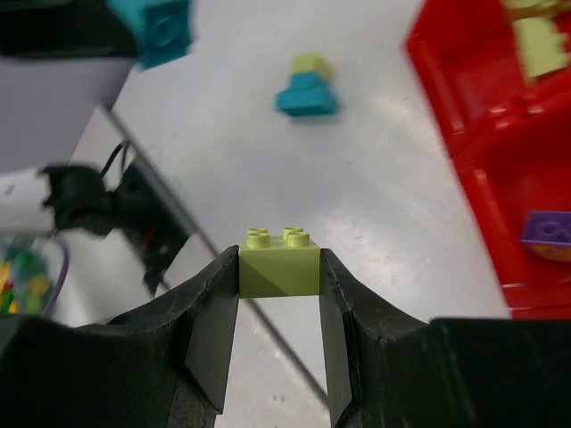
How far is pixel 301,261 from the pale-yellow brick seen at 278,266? around 9mm
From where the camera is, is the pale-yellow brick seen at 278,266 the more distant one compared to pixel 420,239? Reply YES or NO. NO
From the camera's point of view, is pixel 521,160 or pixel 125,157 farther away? pixel 125,157
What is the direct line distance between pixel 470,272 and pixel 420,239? around 50mm
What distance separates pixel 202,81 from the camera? around 528mm
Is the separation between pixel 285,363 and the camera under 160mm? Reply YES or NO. NO
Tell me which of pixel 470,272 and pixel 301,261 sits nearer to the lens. pixel 301,261
